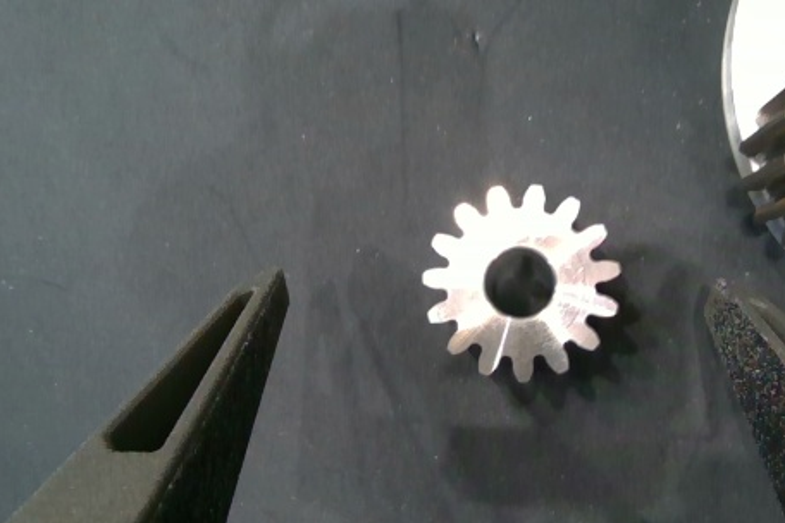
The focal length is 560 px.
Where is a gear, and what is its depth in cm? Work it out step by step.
Position in the image: (513, 229)
Edges: (424, 283), (598, 283)
Apparent size = 598 − 424 = 174 px
True size ≈ 3.8 cm
Depth = focal length × true size ÷ apparent size = 560 × 3.8 ÷ 174 = 12.2 cm
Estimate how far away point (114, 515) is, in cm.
6.7
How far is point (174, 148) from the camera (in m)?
0.158
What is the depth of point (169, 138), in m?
0.158
